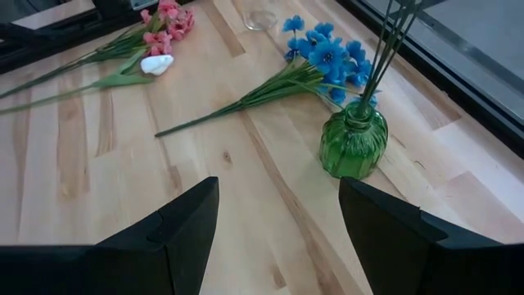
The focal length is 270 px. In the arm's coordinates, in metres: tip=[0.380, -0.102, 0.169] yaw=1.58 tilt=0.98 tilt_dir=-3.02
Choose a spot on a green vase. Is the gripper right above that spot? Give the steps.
Green vase: pixel (354, 141)
Going straight down, the gripper lands at: (301, 269)
Error right in the image ≈ 0.059 m
Error up in the image ≈ 0.098 m
Image right, in the arm's axes = (cos(yaw), sin(yaw)) = (cos(1.58), sin(1.58)) = (-0.009, 1.000)
Image up, in the arm's axes = (-sin(yaw), cos(yaw)) = (-1.000, -0.009)
Move = error right × image right + error up × image up = 0.059 × (-0.009, 1.000) + 0.098 × (-1.000, -0.009) = (-0.099, 0.058) m
Target = tip + move = (0.380, -0.102) + (-0.099, 0.058) = (0.281, -0.044) m
Length of the move = √((-0.099)² + 0.058²) = 0.115 m
Lined up (within 0.02 m)? 0.115 ≥ 0.02, so no
